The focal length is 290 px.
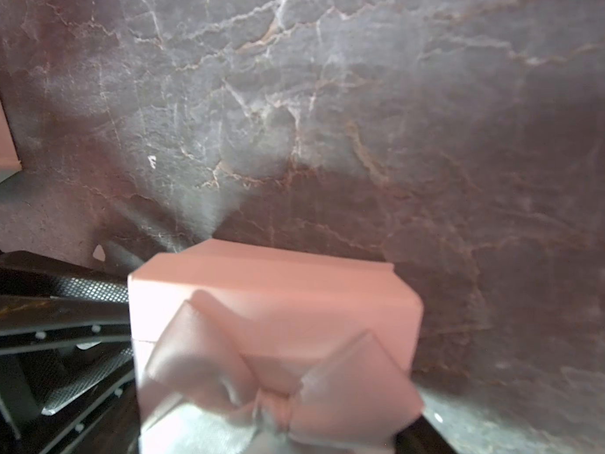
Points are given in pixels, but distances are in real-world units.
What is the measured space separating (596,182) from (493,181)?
0.075ft

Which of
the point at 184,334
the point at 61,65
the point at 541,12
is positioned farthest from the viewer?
the point at 61,65

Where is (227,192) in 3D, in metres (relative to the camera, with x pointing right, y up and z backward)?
(-0.032, 0.013, -0.119)

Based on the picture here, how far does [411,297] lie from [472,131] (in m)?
0.053

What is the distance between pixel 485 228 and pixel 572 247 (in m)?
0.021

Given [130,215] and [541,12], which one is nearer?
[541,12]

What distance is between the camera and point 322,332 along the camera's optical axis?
0.241 feet

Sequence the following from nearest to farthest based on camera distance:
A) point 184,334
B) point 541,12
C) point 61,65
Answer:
point 184,334
point 541,12
point 61,65

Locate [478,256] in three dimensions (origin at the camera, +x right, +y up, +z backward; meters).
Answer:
(0.053, -0.009, -0.102)

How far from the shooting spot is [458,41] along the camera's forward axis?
94 millimetres

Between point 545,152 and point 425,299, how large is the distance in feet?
0.169

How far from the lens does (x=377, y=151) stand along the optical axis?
10.4 cm

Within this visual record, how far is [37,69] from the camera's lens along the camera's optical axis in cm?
13.2

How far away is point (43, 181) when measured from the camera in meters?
0.143

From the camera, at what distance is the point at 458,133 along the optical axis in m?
0.098

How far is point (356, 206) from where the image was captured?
0.108 metres

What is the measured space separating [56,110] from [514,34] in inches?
7.39

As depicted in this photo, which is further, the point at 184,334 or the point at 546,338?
the point at 546,338

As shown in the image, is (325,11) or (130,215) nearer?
(325,11)

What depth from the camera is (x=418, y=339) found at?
0.111 metres

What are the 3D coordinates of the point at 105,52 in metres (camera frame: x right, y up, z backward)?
(-0.090, 0.074, -0.122)

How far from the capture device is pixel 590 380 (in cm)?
10.1

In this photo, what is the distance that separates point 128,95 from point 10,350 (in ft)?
0.335
